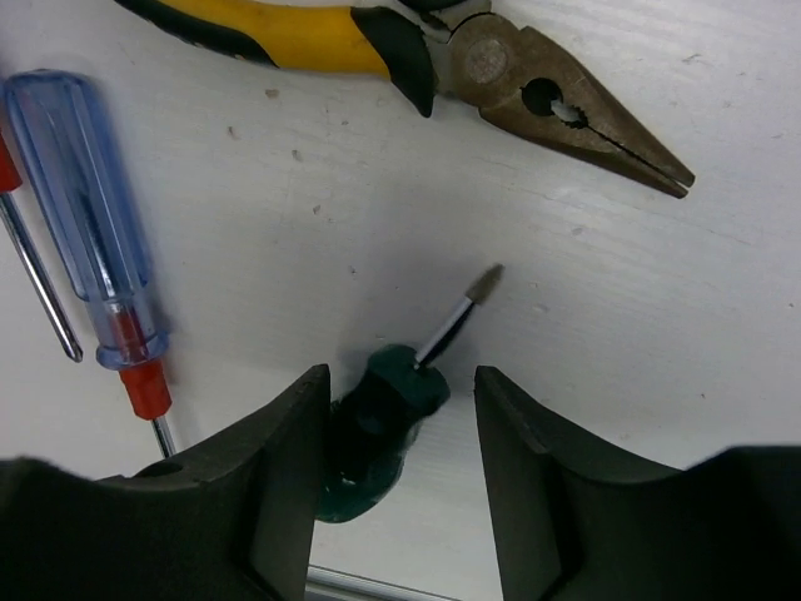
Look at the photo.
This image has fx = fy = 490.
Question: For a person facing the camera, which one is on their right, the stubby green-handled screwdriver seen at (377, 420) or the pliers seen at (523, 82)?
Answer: the stubby green-handled screwdriver

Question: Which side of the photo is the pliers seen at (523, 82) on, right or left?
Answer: right

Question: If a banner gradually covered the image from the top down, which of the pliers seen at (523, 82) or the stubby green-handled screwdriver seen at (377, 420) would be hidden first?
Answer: the pliers

